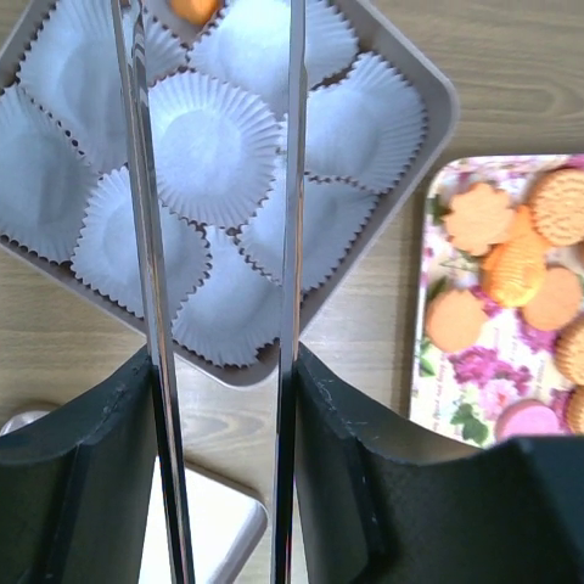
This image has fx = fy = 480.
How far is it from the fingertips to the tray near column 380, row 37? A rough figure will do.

~18 centimetres.

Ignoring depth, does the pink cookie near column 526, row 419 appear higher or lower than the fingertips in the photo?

Lower.

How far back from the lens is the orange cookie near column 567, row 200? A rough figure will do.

~29 centimetres.

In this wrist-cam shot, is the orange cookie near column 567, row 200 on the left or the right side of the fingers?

Right.

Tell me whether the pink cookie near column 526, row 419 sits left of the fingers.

No.

